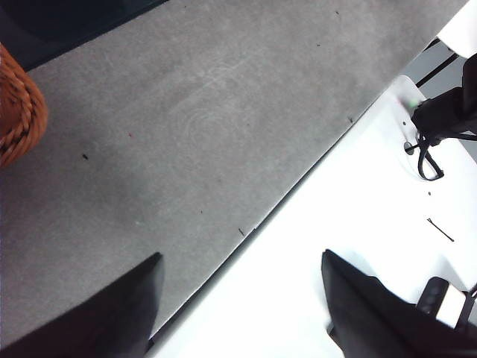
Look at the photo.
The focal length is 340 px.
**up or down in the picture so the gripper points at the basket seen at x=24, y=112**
Should be up.

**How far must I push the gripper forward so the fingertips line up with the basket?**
That'd be 11.9 cm.

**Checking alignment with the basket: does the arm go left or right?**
The basket? left.

